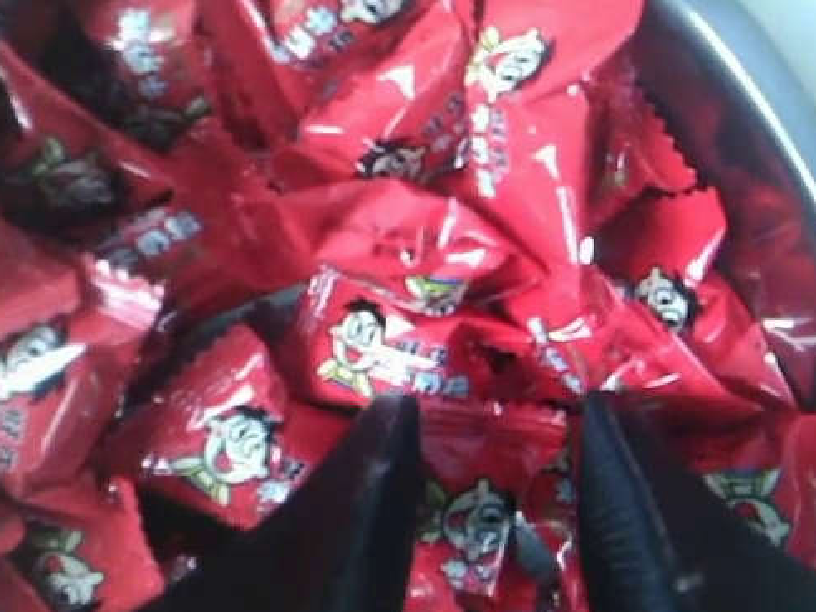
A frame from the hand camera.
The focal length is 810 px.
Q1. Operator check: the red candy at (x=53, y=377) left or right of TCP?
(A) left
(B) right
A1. (A)

